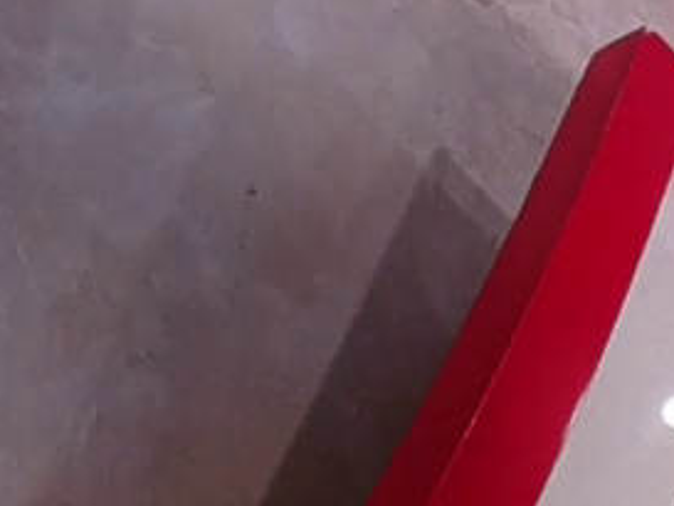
* **shallower of point (53, 122) and point (485, 127):** point (53, 122)
* **shallower of point (504, 477) and point (137, 55):** point (504, 477)
* **shallower of point (470, 223) and point (211, 220):** point (211, 220)
* **point (146, 23) camera distance:** 19.3 cm
* **d(point (137, 55), point (470, 223)):** 10.5 cm
